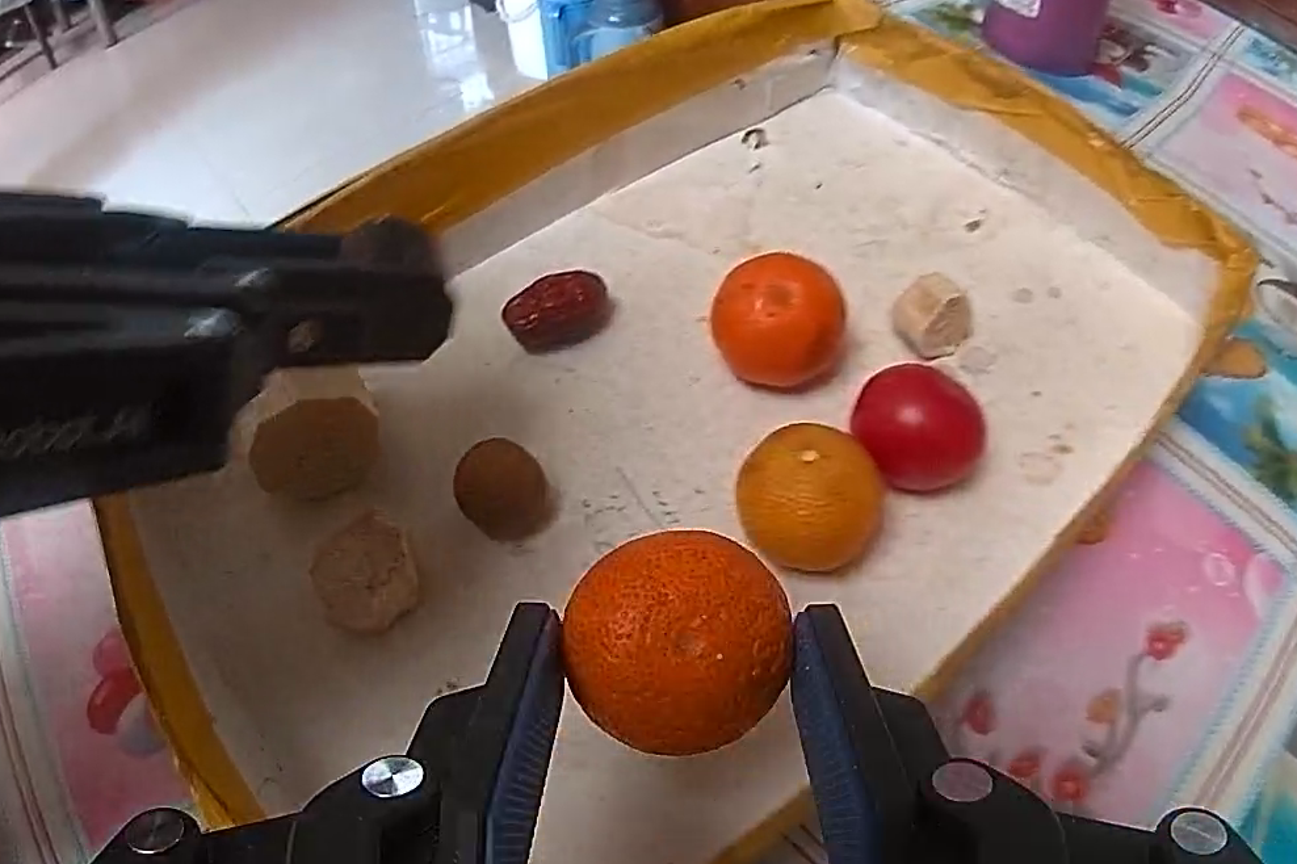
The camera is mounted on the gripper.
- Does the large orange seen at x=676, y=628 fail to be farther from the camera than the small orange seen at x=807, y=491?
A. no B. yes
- B. yes
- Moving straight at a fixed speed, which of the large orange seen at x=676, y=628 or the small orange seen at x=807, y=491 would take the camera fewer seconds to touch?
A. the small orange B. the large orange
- B. the large orange
